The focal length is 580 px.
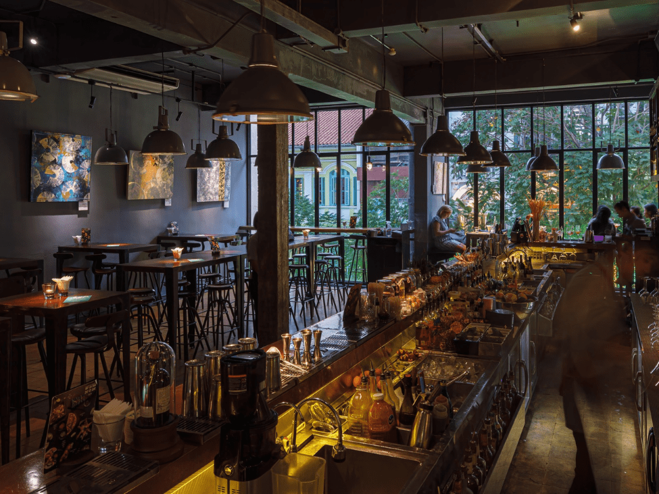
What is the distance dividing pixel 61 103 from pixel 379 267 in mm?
5918

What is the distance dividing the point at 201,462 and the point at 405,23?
15.5 feet

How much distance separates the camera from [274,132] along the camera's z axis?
5891mm

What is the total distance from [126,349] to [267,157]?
91.3 inches

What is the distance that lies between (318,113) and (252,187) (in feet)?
7.59

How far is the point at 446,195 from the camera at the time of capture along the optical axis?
12648 millimetres

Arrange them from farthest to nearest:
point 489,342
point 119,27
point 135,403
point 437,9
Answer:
point 119,27 > point 437,9 > point 489,342 > point 135,403

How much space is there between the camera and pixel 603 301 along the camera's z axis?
768cm

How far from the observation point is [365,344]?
10.8 ft

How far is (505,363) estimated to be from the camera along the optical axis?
3.67m

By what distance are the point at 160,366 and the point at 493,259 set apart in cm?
546

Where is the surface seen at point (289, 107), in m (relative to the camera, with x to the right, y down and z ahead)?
(-0.14, -0.50, 2.07)

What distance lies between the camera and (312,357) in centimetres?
286

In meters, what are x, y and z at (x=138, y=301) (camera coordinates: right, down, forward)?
(-2.03, 0.58, 6.16)

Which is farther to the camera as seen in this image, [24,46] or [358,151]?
[358,151]

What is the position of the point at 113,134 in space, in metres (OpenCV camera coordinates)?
(-3.12, -1.63, 8.36)

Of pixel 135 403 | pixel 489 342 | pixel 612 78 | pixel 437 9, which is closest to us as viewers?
pixel 135 403

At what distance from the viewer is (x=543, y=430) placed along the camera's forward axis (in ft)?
15.4

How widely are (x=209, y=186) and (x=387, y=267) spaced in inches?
163

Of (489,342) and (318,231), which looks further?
(318,231)

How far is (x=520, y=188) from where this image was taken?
12281 millimetres

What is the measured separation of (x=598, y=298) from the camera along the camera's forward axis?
23.8ft

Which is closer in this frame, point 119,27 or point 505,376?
point 505,376
